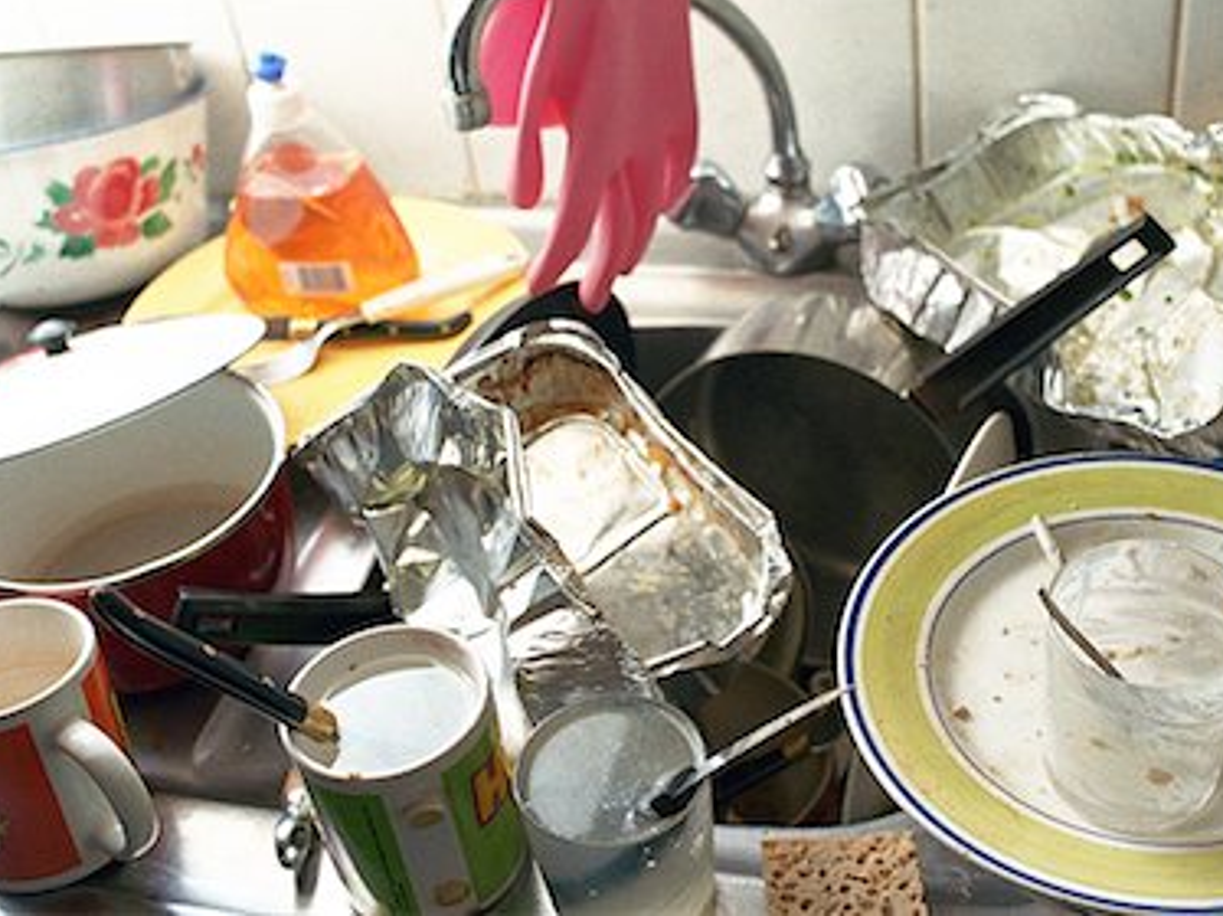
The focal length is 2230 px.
> Give me the depth of the crumpled aluminum foil at (x=469, y=541). (Unit: metres) Roughly is fine.
1.01 m
> How far into the scene is the pink rubber glove at (x=600, y=103), counting from the camera, in metres? Roughly is fine.
1.16 m
> What's the distance from my viewpoint to the aluminum foil tray at (x=636, y=502), in metres? Roughly is fine.
1.06 m
> What's the camera's distance to the saucepan at (x=868, y=407), in metres? Roughly is fine.
1.17 m
